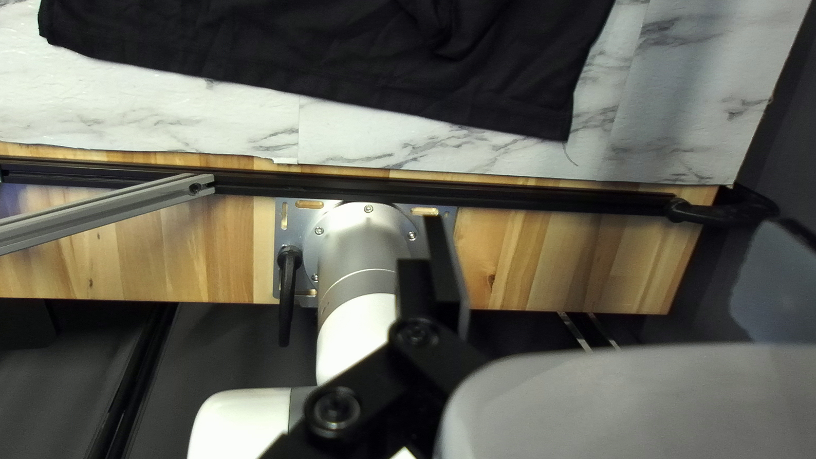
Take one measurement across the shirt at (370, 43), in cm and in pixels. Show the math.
True size ≈ 47.0 cm
Edge pixels: (50, 43), (593, 43)
Size in pixels = 593 − 50 = 543 px
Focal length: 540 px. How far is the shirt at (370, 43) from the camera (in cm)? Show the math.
Distance from the camera = focal length × true size / size in pixels = 540 × 47.0 / 543 = 46.7 cm
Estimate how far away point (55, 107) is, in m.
0.479
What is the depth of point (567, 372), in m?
0.077
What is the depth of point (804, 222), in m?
0.554
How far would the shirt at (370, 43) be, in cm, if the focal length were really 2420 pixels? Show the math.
Distance from the camera = focal length × true size / size in pixels = 2420 × 47.0 / 543 = 209.5 cm
